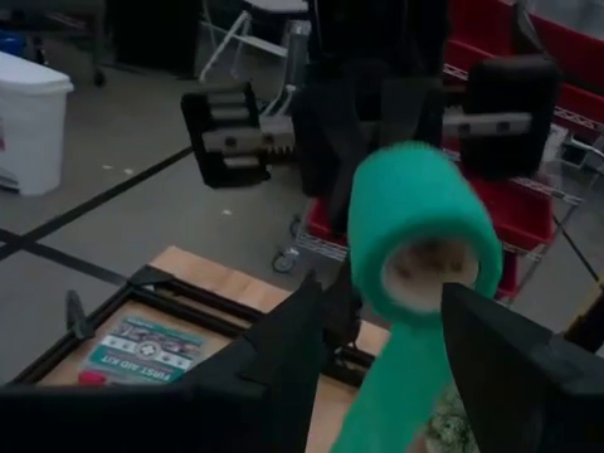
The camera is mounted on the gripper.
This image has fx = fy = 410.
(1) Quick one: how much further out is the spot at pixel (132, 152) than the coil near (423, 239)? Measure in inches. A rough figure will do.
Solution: 113 inches
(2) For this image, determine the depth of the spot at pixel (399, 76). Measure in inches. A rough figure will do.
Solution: 9 inches
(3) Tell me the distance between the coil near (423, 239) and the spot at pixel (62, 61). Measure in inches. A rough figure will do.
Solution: 190 inches
